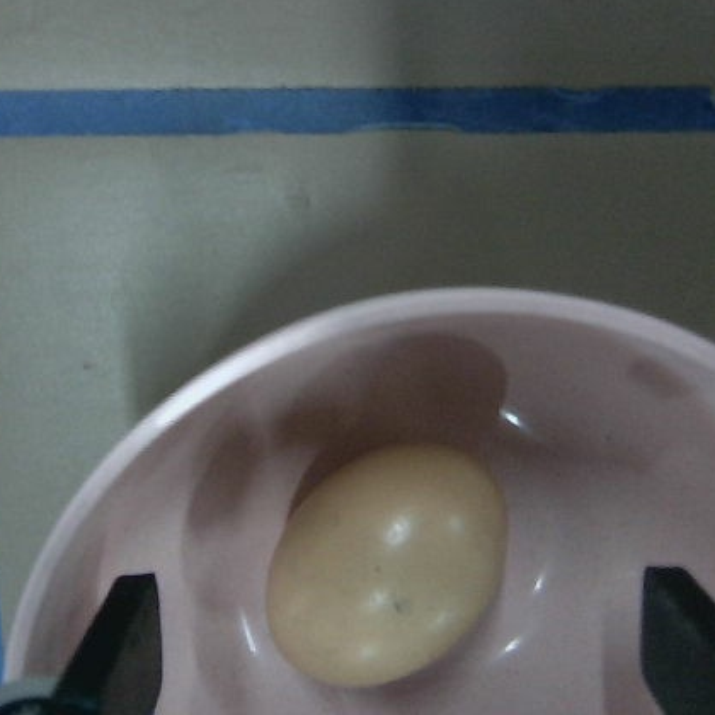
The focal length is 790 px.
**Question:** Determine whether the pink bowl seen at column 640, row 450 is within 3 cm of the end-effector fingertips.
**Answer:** Nope.

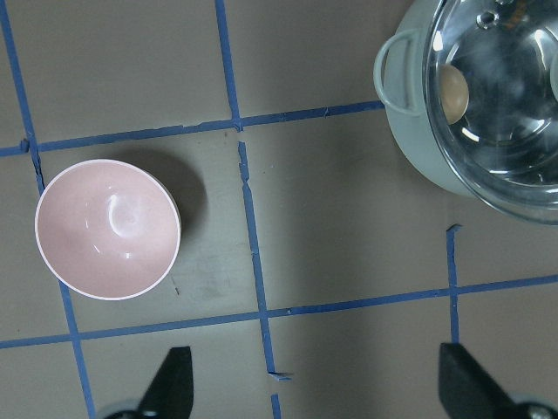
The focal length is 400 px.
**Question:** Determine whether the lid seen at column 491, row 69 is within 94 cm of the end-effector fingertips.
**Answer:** Yep.

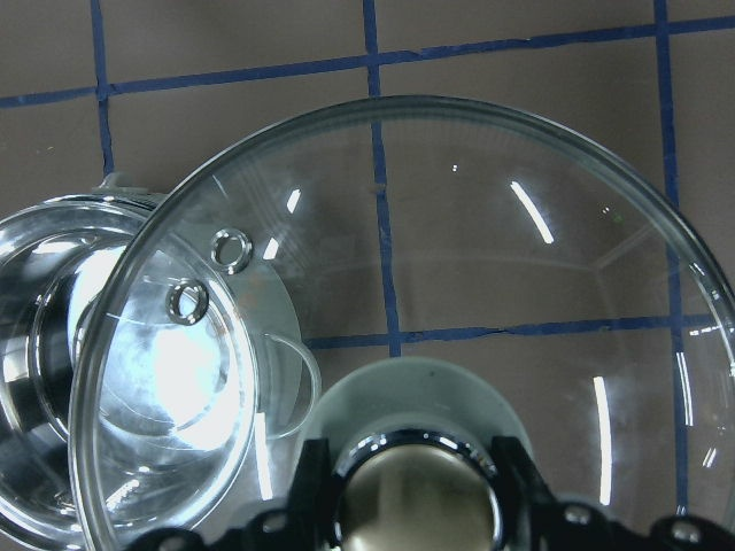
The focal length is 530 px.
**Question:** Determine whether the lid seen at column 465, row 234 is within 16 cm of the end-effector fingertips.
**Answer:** Nope.

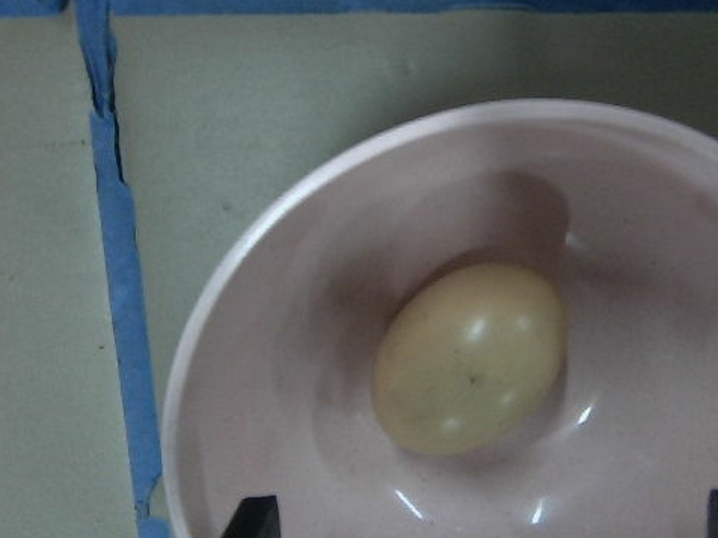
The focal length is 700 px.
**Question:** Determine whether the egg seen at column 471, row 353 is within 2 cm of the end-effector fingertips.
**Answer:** Nope.

